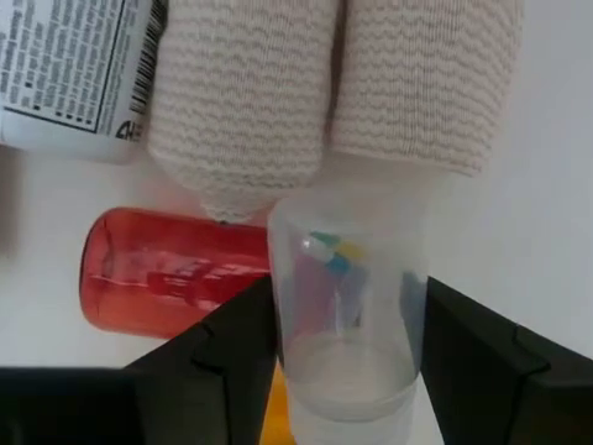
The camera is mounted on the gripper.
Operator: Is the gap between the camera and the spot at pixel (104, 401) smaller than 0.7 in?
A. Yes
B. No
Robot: B. No
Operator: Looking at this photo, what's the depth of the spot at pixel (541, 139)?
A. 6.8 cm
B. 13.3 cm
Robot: B. 13.3 cm
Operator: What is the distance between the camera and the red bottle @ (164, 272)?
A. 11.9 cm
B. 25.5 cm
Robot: A. 11.9 cm
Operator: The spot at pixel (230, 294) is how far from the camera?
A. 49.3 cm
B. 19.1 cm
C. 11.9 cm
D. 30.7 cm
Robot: C. 11.9 cm
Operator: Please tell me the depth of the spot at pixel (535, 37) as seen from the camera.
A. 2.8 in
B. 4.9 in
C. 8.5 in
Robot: B. 4.9 in
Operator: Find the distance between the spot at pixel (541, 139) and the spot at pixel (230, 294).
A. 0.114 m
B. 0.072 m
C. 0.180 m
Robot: A. 0.114 m
